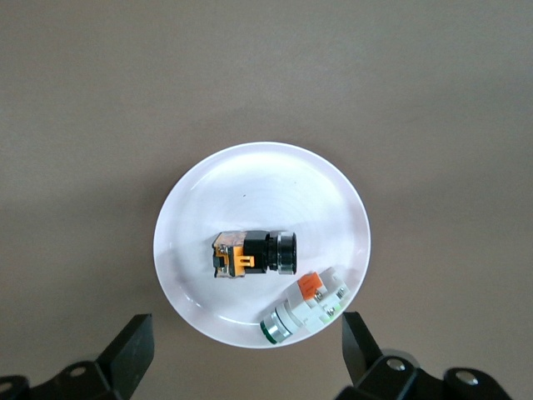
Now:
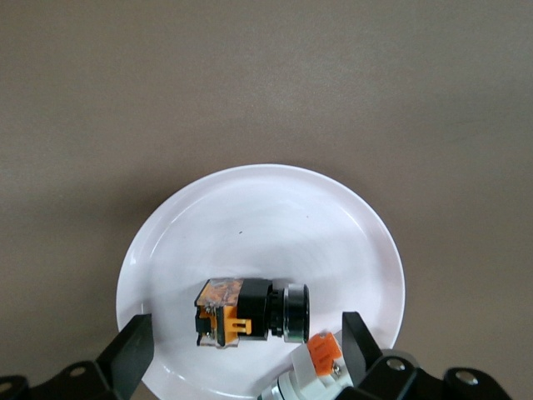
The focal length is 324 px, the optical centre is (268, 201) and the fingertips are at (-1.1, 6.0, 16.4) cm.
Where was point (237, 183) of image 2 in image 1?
[241, 157]
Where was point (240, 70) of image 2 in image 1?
[240, 71]
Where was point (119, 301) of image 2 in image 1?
[155, 248]
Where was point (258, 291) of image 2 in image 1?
[258, 236]
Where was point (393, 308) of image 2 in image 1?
[363, 253]
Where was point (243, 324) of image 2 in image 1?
[248, 260]
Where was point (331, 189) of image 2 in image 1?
[314, 161]
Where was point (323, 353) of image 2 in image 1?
[309, 286]
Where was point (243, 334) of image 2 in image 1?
[248, 267]
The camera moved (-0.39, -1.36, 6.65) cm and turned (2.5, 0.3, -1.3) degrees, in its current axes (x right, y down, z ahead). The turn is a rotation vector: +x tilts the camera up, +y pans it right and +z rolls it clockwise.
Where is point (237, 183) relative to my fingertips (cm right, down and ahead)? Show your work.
Match in image 1: (241, 157)
Lens distortion: small, but there's too little parallax to triangulate reliably
Depth ≈ 20.1 cm
Right of the camera = (x - centre x) × depth / focal length = (237 - 268) × 20.1 / 324 = -1.9 cm
Down from the camera = (y - centre y) × depth / focal length = (183 - 201) × 20.1 / 324 = -1.1 cm
From the fingertips = (right, down, depth) - fingertips = (-1.9, -1.1, 20.1) - (-1.1, 6.0, 16.4) = (-0.8, -7.1, 3.7) cm
Is that point where the fingertips would close? no
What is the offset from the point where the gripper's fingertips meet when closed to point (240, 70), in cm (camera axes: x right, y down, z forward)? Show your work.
Match in image 1: (240, 71)
Lens distortion: small
With the camera's turn undone = (240, 71) rotated by (-2.5, -0.3, 1.3) degrees = (242, 86)
Disparity in y = 86 - 70 = 16 px
Pixels from centre = 86 - 201 = -115 px
Depth = (focal length × move down - pixels from centre × move ahead) / disparity = (324 × (-1.36) - (-115) × 6.65) / 16 = (-440.64 - (-764.75)) / 16 = 324.11 / 16 = 20.3 cm
Right of the camera = (x - centre x) × depth / focal length = (240 - 268) × 20.3 / 324 = -1.8 cm
Down from the camera = (y - centre y) × depth / focal length = (70 - 201) × 20.3 / 324 = -8.2 cm
From the fingertips = (right, down, depth) - fingertips = (-1.8, -8.2, 20.3) - (-1.1, 6.0, 16.4) = (-0.7, -14.2, 3.9) cm
Is that point where the fingertips would close? no
